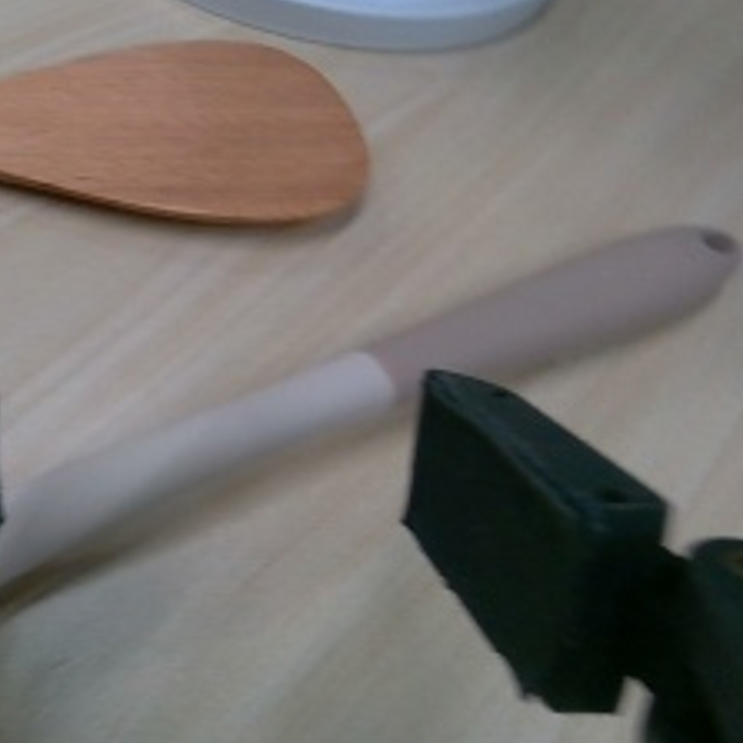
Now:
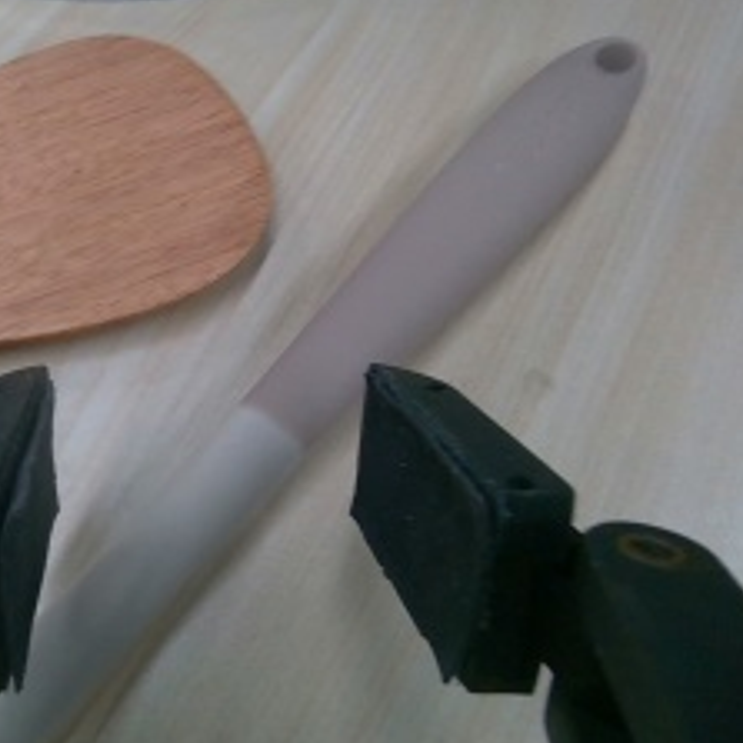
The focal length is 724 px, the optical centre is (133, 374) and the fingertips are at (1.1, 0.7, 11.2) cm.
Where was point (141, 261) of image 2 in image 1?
[262, 188]
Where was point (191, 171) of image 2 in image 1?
[310, 145]
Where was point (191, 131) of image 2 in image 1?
[315, 121]
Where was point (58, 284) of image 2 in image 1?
[196, 185]
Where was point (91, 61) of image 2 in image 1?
[250, 58]
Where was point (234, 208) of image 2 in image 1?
[340, 175]
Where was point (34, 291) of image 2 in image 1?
[178, 184]
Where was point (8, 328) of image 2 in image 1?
[154, 200]
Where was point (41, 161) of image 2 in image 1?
[198, 109]
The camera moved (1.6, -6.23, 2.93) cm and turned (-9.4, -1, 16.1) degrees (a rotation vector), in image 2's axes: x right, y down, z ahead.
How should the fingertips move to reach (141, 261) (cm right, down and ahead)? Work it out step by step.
Same point in image 1: (262, 188)
Lens distortion: small
Corrected for the turn = (262, 188) rotated by (9.4, 1, -16.1) degrees = (206, 22)
Disparity in y = 22 - 261 = -239 px
Pixels from centre = 22 - 374 = -352 px
Depth = (focal length * move down - pixels from centre * move ahead) / disparity = (724 * (-6.23) - (-352) * 2.93) / (-239) = (-4510.52 - (-1031.36)) / (-239) = -3479.16 / (-239) = 14.6 cm
Right of the camera = (x - centre x) * depth / focal length = (141 - 133) * 14.6 / 724 = 0.2 cm
Down from the camera = (y - centre y) * depth / focal length = (261 - 374) * 14.6 / 724 = -2.3 cm
Offset = (right, down, depth) - fingertips = (0.2, -2.3, 14.6) - (1.1, 0.7, 11.2) = (-0.9, -3.0, 3.4) cm
Between the fingers? no
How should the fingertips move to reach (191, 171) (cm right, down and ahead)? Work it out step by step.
Same point in image 1: (310, 145)
Lens distortion: small
Corrected for the turn = (310, 145) rotated by (9.4, 1, -16.1) degrees = (243, -40)
Disparity in y = -40 - 171 = -211 px
Pixels from centre = -40 - 374 = -414 px
Depth = (focal length * move down - pixels from centre * move ahead) / disparity = (724 * (-6.23) - (-414) * 2.93) / (-211) = (-4510.52 - (-1213.02)) / (-211) = -3297.5 / (-211) = 15.6 cm
Right of the camera = (x - centre x) * depth / focal length = (191 - 133) * 15.6 / 724 = 1.2 cm
Down from the camera = (y - centre y) * depth / focal length = (171 - 374) * 15.6 / 724 = -4.4 cm
Offset = (right, down, depth) - fingertips = (1.2, -4.4, 15.6) - (1.1, 0.7, 11.2) = (0.1, -5.1, 4.4) cm
Between the fingers? no
